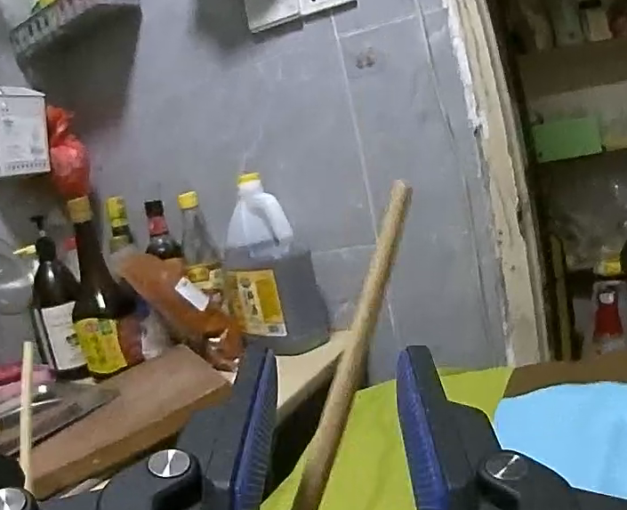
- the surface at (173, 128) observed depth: 875 mm
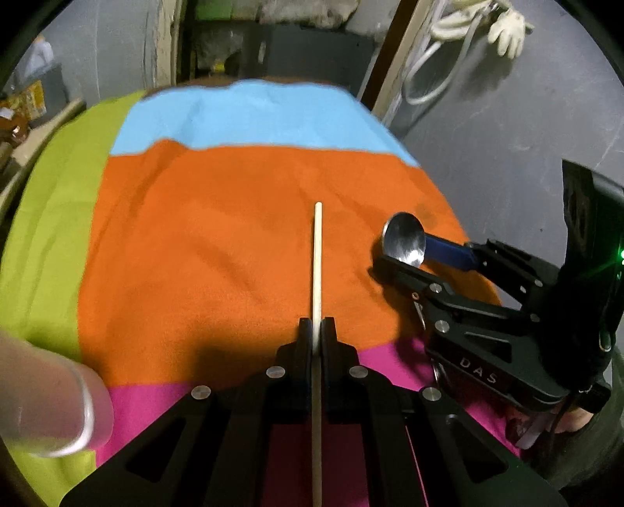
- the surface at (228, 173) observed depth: 177 mm
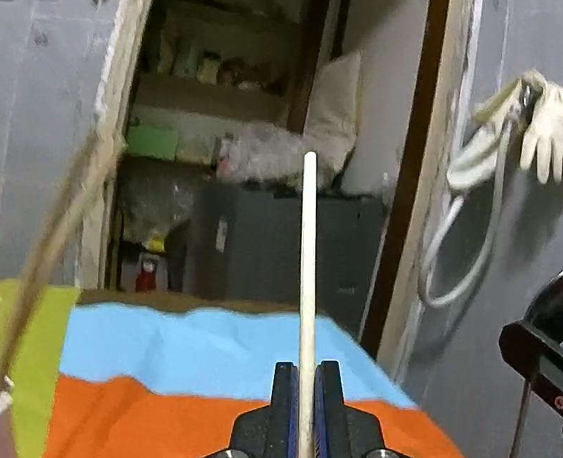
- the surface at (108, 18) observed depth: 674 mm
